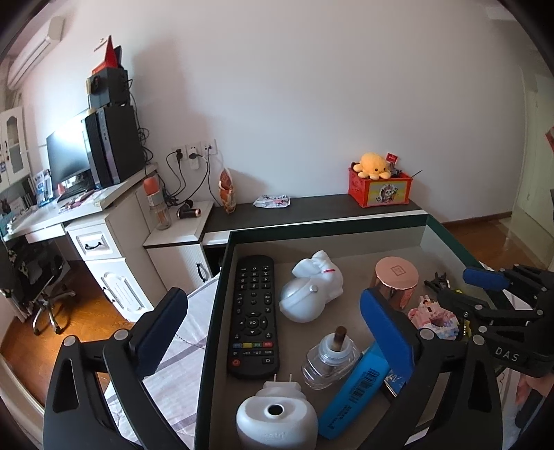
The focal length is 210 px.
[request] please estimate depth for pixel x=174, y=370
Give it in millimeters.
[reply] 153 millimeters
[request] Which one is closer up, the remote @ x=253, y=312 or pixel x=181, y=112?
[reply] the remote @ x=253, y=312
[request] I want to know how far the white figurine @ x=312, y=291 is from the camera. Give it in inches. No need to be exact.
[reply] 7 inches
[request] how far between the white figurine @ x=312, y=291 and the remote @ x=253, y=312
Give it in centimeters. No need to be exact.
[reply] 6 centimeters
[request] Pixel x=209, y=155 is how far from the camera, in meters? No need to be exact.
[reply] 1.08 meters
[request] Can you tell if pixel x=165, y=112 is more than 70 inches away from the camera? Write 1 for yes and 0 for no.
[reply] 0
